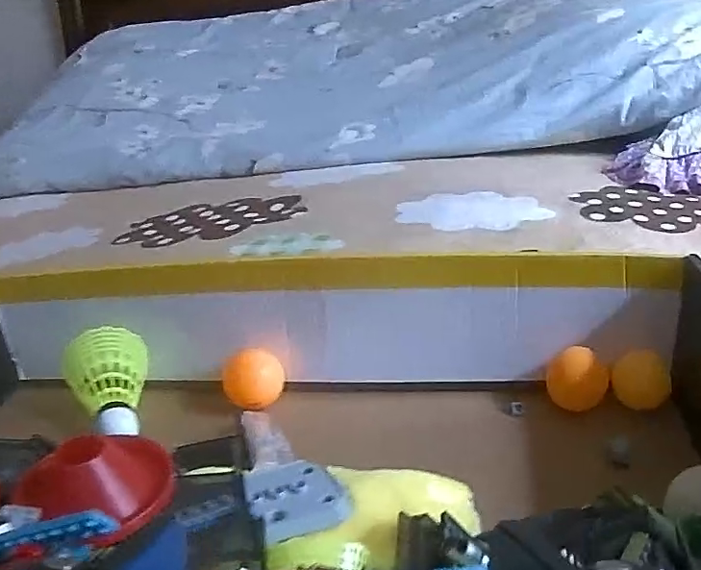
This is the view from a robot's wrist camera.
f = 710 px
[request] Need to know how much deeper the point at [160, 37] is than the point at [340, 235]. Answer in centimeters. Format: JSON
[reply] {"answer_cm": 77.5}
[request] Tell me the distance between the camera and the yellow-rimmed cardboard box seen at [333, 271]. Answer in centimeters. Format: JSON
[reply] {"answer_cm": 46.1}
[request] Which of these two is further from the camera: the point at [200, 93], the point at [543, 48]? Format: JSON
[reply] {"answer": "point at [200, 93]"}
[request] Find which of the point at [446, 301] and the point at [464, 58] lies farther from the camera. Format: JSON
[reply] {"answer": "point at [464, 58]"}
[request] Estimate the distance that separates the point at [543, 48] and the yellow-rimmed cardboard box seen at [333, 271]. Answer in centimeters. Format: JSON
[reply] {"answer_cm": 86.7}
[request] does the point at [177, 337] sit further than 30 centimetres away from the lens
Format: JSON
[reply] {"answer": true}
